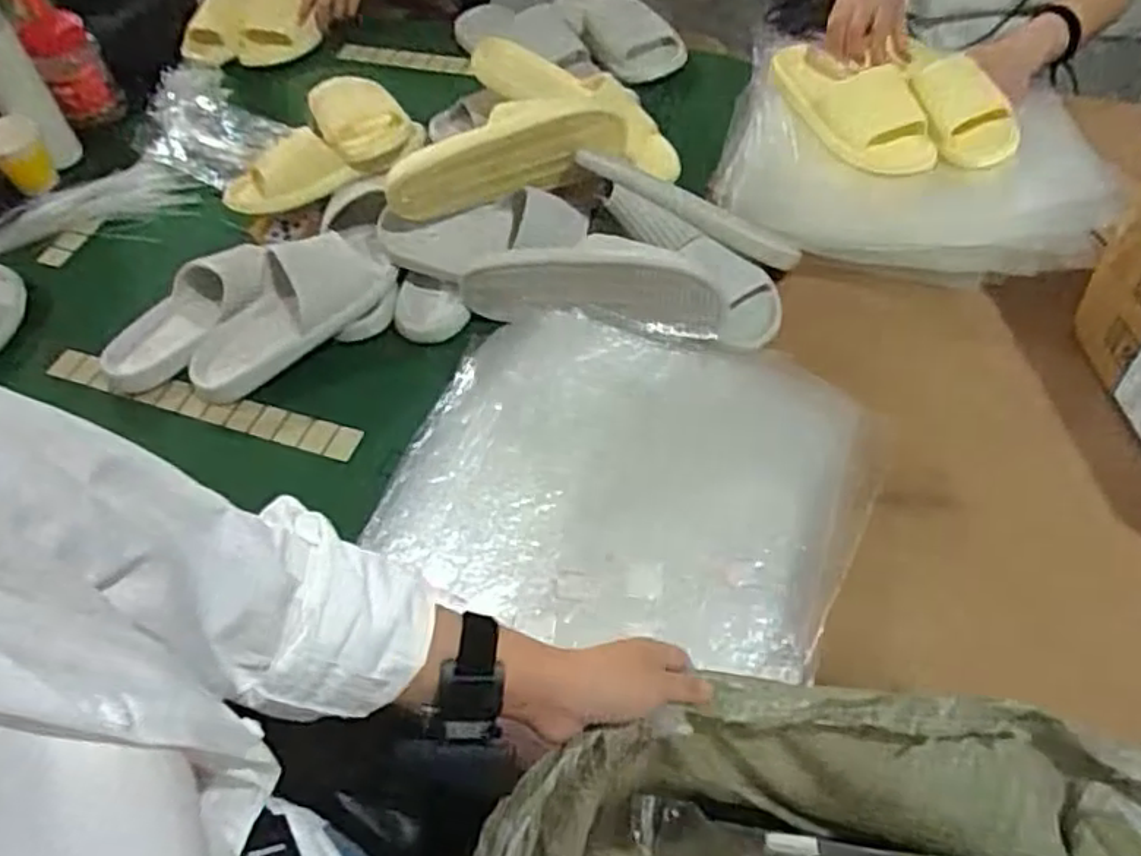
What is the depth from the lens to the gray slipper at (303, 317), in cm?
91.8
